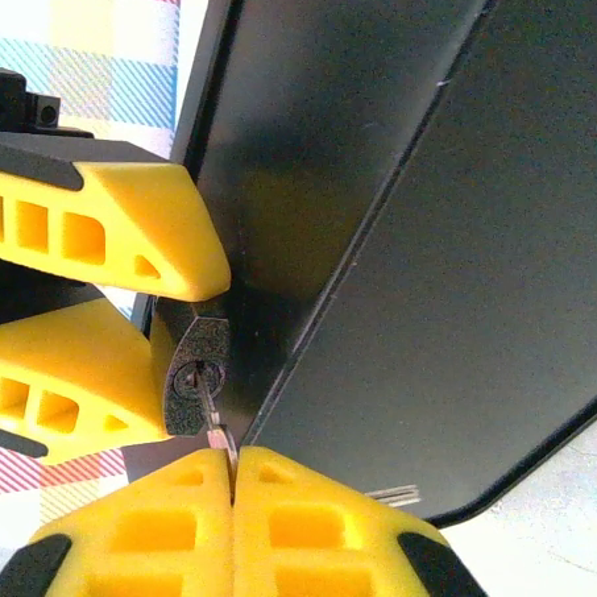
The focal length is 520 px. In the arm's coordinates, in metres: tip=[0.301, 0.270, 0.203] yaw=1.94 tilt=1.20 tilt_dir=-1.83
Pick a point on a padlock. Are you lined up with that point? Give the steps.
Padlock: at (193, 377)
Going straight down, the gripper lands at: (322, 465)
Error right in the picture ≈ -0.019 m
Error up in the picture ≈ 0.016 m
Picture right, in the arm's axes = (cos(yaw), sin(yaw)) = (cos(1.94), sin(1.94)) = (-0.361, 0.933)
Picture up, in the arm's axes = (-sin(yaw), cos(yaw)) = (-0.933, -0.361)
Move = error right × picture right + error up × picture up = -0.019 × (-0.361, 0.933) + 0.016 × (-0.933, -0.361) = (-0.008, -0.024) m
Goal = tip + move = (0.301, 0.270) + (-0.008, -0.024) = (0.293, 0.246) m
Length of the move = √((-0.008)² + (-0.024)²) = 0.025 m
Lined up (within 0.02 m)? 0.025 ≥ 0.02, so no
